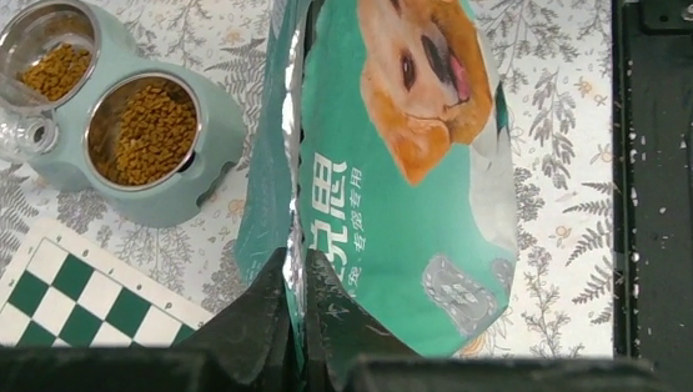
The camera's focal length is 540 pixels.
Q1. What's the depth to the pale green double feeder near 150,201, in inches? Use a full sentence.
A1. The pale green double feeder near 150,201 sits 18.6in from the camera.

Q2. What's the camera depth reading for the spot at pixel 496,265, in inches? Use a full sentence.
A2. The spot at pixel 496,265 lies at roughly 11.1in from the camera.

Q3. By how much does the camera's distance to the spot at pixel 59,338 exceed its distance to the spot at pixel 456,65, in inches? Use a full sentence.
A3. The spot at pixel 59,338 sits deeper in the scene than the spot at pixel 456,65, by 9.4in.

Q4. Quick one: depth of the spot at pixel 195,307, in inches? Use a full sentence.
A4. From the viewpoint of this photo, the spot at pixel 195,307 is 19.0in away.

